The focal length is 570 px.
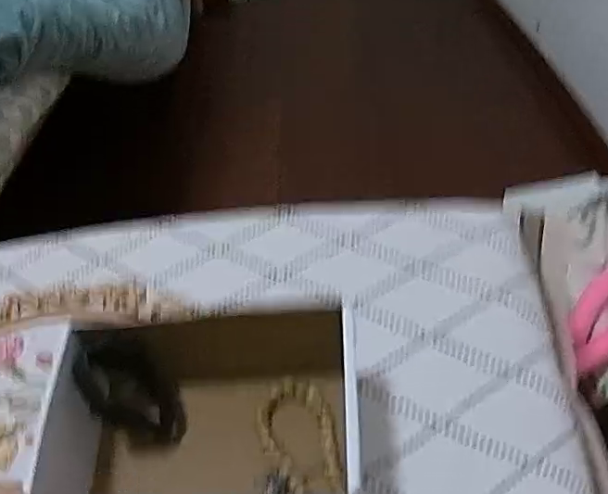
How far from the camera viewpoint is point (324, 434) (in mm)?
336

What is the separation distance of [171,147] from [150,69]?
0.732ft

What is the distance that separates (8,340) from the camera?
43.0cm

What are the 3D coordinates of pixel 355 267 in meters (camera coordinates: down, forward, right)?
(0.016, 0.440, 0.039)

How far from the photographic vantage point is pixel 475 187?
119.7cm

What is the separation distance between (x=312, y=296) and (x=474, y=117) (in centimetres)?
112.2

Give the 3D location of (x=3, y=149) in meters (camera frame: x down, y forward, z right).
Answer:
(-0.153, 0.726, -0.425)

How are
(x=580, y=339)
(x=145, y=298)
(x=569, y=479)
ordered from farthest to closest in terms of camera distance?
(x=580, y=339) > (x=145, y=298) > (x=569, y=479)

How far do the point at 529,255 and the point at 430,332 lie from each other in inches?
5.27

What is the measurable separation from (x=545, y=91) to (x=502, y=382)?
1363 mm

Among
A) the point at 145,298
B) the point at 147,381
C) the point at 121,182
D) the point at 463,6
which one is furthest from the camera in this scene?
the point at 463,6

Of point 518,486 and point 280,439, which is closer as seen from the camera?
point 518,486

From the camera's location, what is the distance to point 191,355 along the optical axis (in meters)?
0.355

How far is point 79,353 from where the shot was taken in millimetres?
334

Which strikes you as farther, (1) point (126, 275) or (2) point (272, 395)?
(1) point (126, 275)

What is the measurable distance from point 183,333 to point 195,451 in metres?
0.075

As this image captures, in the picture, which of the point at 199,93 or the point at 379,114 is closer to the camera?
the point at 379,114

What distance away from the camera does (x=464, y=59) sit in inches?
64.39

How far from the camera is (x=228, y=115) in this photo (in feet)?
4.903

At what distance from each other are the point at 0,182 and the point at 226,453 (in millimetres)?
576

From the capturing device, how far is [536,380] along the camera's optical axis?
0.349m

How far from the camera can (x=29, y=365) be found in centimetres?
40.8

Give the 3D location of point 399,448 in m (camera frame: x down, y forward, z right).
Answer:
(0.121, 0.328, 0.058)
